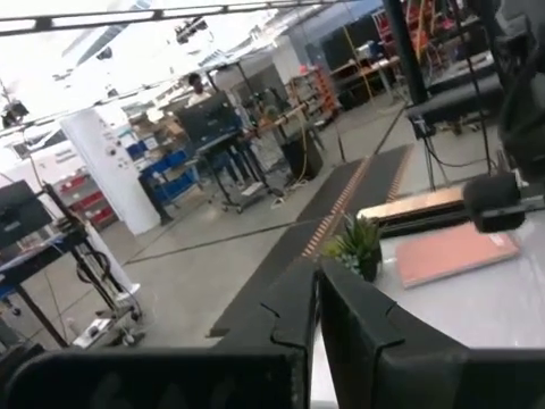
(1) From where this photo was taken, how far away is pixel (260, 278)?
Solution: Depth: 3.102 meters.
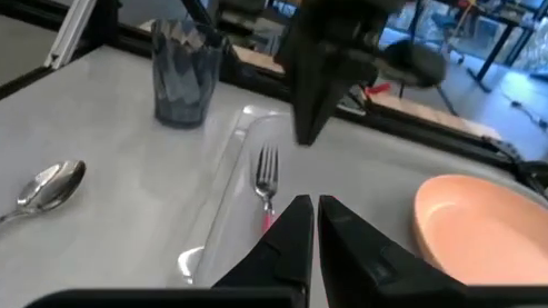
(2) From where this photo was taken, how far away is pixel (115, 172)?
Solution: Depth: 0.369 meters.
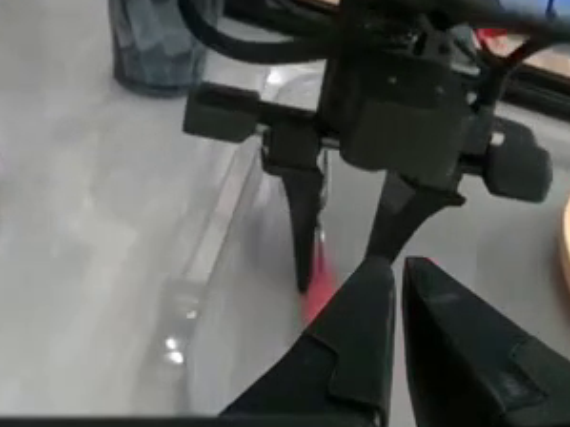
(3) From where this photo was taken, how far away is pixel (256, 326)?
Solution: Depth: 0.318 meters.
